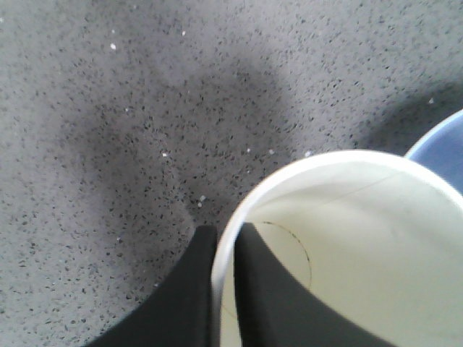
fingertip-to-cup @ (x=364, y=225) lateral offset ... 5.3 cm right
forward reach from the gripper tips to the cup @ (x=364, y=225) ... 1.6 cm
